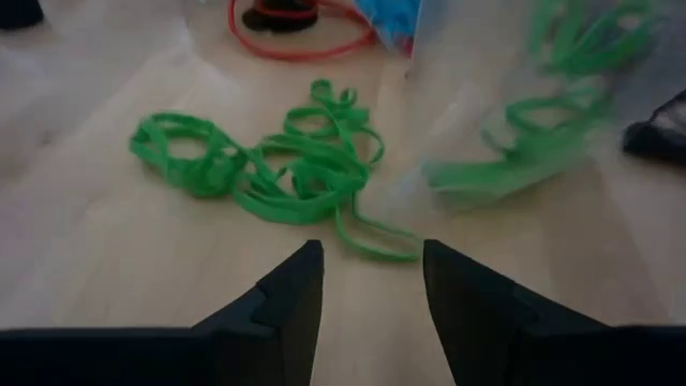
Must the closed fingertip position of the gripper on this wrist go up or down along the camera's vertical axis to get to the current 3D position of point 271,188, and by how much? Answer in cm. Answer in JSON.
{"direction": "up", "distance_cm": 2.3}

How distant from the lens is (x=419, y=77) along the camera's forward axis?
24.8 centimetres

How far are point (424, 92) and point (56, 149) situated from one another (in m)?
0.222

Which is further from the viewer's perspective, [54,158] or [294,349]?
[54,158]

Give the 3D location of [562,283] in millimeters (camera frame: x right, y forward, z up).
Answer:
(90, 143, -36)

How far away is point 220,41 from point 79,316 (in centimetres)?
22.6

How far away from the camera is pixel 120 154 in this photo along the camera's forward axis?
0.186 metres

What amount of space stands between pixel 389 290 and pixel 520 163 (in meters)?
0.103

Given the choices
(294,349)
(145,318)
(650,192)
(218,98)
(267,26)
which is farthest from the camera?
(267,26)

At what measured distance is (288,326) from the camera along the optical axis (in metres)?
0.064

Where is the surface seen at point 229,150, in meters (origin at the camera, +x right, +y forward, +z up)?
(-0.061, 0.183, 0.024)

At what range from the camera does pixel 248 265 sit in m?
0.144

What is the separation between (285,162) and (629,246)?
0.169m

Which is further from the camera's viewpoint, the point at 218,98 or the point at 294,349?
the point at 218,98

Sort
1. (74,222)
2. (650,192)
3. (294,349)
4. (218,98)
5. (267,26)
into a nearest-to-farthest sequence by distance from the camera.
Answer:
(294,349), (74,222), (650,192), (218,98), (267,26)

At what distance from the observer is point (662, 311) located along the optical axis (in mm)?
136

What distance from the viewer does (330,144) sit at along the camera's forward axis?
19.6 centimetres

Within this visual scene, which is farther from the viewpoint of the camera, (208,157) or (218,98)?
(218,98)

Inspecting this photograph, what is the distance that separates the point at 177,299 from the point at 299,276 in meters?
0.079

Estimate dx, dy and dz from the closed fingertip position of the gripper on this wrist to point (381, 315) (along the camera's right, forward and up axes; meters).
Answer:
(0.003, 0.022, -0.026)

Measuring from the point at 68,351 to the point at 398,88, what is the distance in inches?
9.10

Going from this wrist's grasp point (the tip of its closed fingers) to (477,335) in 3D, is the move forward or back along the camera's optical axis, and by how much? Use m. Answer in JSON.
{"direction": "back", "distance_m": 0.037}

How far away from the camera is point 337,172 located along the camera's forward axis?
17.4cm

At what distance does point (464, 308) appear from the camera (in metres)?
0.077

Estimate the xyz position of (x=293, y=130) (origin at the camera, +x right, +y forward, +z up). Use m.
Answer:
(-0.030, 0.199, 0.038)

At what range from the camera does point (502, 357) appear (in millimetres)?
64

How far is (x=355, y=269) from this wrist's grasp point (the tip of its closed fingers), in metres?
0.037
